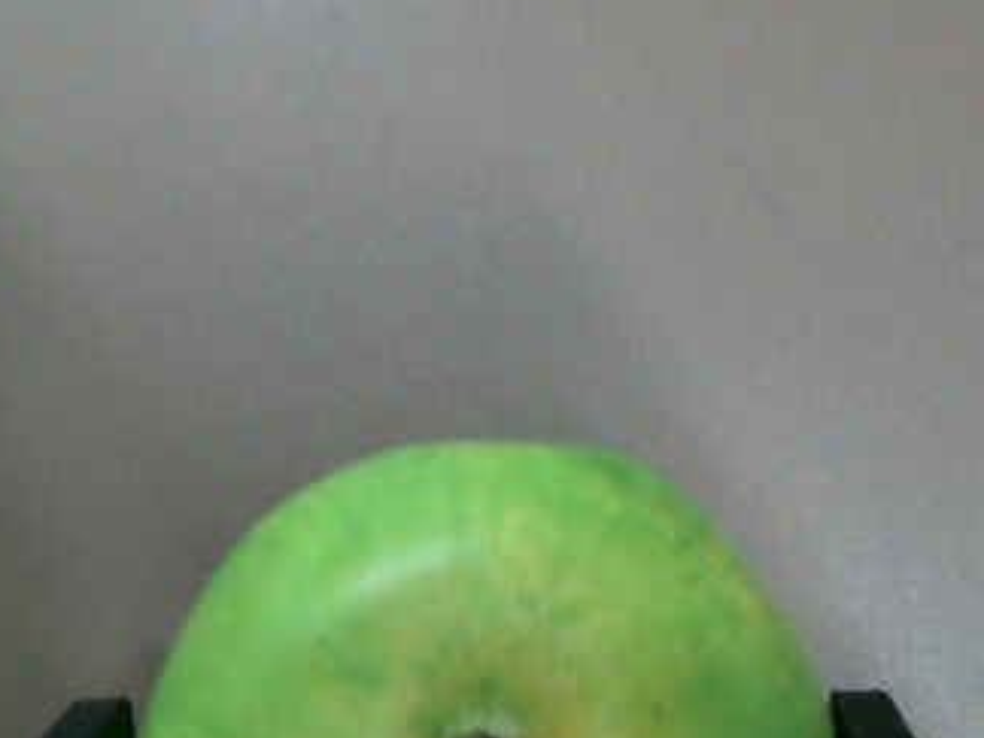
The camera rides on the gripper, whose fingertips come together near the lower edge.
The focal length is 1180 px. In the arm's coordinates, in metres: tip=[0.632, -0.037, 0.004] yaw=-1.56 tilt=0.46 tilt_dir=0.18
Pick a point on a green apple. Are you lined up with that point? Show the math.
Green apple: at (493, 730)
Going straight down, the gripper lands at: (482, 721)
Error right in the picture ≈ 0.008 m
Error up in the picture ≈ 0.000 m
Picture right, in the arm's axes = (cos(yaw), sin(yaw)) = (cos(-1.56), sin(-1.56)) = (0.011, -1.000)
Picture up, in the arm's axes = (-sin(yaw), cos(yaw)) = (1.000, 0.011)
Move = error right · picture right + error up · picture up = 0.008 · (0.011, -1.000) + 0.000 · (1.000, 0.011) = (0.000, -0.008) m
Goal = tip + move = (0.632, -0.037) + (0.000, -0.008) = (0.632, -0.045) m
Distance to move = √(0.000² + (-0.008)²) = 0.008 m
Lined up (within 0.02 m)? 0.008 < 0.02, so yes
